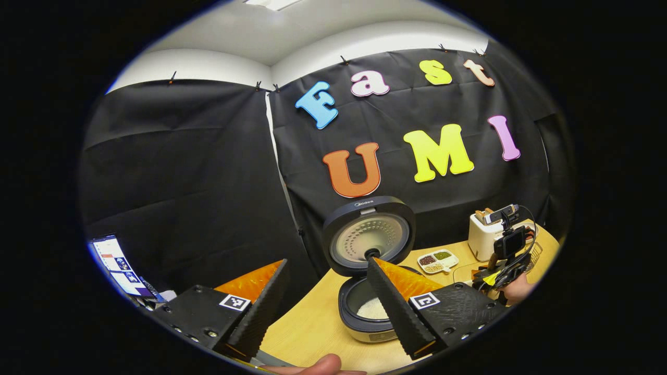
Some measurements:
Of the pair the spot at pixel (340, 222) and the spot at pixel (312, 189), the one farther out is the spot at pixel (312, 189).
Of the pair the spot at pixel (398, 259) and the spot at pixel (341, 109), the one farther out is the spot at pixel (341, 109).
In camera coordinates, the spot at pixel (349, 172) has a depth of thirty-four inches.
In this image, the depth of the spot at pixel (323, 148) is roughly thirty-five inches.
In this image, the depth of the spot at pixel (305, 276) is roughly thirty-six inches.
